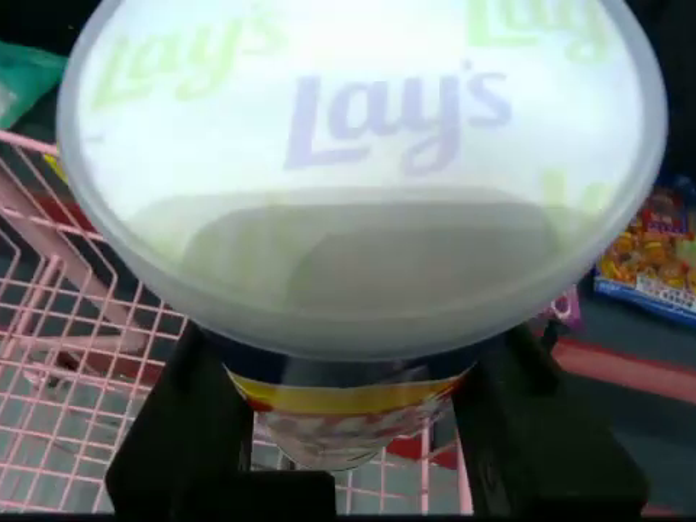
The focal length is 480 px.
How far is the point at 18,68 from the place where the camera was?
1.938 feet

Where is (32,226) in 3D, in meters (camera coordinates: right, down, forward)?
(-0.271, -0.029, 0.387)

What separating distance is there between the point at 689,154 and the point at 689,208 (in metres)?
0.081

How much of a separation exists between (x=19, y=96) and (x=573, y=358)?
2.428 ft

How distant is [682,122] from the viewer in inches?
25.33

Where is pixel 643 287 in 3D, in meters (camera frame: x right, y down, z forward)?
(0.338, 0.031, 0.568)

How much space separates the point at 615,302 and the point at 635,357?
0.066m

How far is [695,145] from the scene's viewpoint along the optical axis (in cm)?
66.9

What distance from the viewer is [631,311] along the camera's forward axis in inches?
22.94

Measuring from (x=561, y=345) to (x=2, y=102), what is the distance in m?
0.724

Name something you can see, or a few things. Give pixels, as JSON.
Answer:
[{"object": "white lid", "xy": [364, 152]}]

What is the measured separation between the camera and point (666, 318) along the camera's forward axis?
1.925 ft

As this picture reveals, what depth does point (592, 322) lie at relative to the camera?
1.855ft

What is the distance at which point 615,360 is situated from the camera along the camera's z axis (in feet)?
1.819

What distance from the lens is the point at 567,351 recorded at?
1.820 ft
